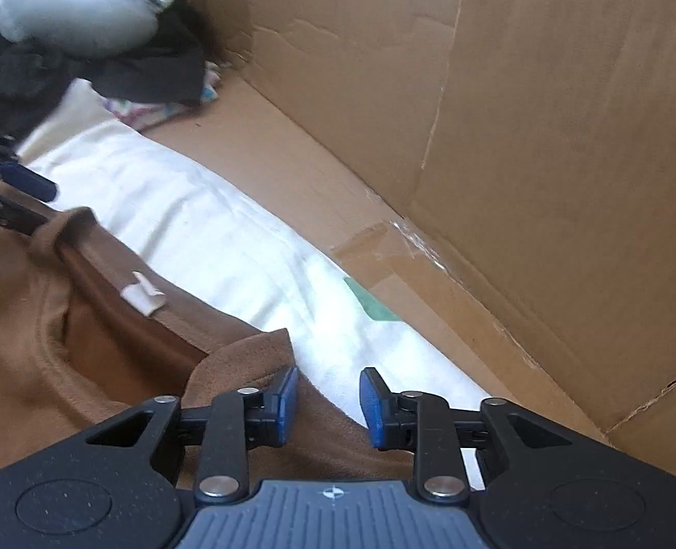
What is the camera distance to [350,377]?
168mm

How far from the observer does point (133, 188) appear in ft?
0.771

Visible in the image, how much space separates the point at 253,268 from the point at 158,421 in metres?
0.133

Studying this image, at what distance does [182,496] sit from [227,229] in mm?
181

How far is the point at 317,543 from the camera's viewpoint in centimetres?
4.3

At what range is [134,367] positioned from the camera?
0.142m

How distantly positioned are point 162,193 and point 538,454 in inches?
9.77

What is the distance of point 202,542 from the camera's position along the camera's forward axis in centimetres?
4.1

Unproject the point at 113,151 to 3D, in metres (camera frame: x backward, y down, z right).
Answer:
(-0.262, -0.101, -0.182)

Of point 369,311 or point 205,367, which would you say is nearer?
point 205,367

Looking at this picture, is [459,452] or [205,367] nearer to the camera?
[459,452]

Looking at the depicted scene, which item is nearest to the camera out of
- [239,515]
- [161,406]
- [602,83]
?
[239,515]

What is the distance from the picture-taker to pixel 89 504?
4.3cm

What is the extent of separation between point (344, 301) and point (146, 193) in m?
0.154

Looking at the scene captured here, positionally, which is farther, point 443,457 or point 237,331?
point 237,331

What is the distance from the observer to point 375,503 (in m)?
0.051

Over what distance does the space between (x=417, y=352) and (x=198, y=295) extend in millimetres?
114

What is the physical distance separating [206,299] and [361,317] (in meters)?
0.079

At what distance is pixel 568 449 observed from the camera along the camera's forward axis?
0.059m

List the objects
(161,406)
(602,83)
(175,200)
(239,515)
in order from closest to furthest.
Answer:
(239,515), (161,406), (602,83), (175,200)

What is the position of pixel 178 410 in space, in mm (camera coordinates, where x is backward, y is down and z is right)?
(-81, 32, -38)

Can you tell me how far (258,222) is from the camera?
0.222 meters

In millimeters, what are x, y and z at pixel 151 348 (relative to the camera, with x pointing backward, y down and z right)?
(-138, 29, -74)
